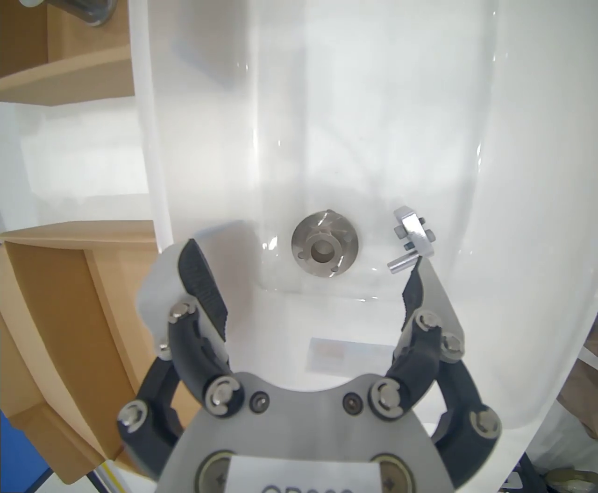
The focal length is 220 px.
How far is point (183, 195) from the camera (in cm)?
11.6
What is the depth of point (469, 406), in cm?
6.6
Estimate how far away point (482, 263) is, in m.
0.173
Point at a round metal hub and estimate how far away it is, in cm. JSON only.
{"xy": [324, 243], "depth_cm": 17.6}
